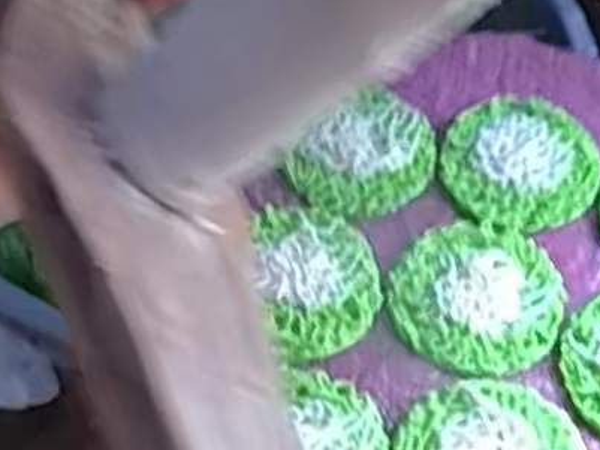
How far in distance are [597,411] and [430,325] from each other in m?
0.080

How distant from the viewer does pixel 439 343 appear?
0.466m

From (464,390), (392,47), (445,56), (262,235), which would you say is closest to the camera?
(392,47)

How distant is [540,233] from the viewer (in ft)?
1.661

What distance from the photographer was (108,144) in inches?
7.27

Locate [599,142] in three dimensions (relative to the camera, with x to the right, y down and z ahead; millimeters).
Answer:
(157, -44, 541)

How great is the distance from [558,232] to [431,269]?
7.0 centimetres

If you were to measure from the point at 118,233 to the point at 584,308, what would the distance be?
1.134 ft

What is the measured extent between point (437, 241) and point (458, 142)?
6.3 centimetres

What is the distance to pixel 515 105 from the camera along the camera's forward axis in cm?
54.4

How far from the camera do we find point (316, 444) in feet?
1.406

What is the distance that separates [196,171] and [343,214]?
32.0 cm

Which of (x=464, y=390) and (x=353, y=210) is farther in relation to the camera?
(x=353, y=210)

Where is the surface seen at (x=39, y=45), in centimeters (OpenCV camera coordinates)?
(-5.0, -3.4, 18.8)

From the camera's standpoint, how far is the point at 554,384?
1.507 feet

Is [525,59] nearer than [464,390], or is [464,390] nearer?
[464,390]

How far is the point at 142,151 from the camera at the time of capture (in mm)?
185

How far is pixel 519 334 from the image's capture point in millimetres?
469

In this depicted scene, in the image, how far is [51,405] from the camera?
2.107 ft

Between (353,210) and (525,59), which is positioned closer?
(353,210)

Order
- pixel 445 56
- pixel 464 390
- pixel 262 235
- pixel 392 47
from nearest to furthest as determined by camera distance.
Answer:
pixel 392 47, pixel 464 390, pixel 262 235, pixel 445 56

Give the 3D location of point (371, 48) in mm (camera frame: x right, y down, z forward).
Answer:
(13, -31, 179)

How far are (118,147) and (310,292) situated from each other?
297mm
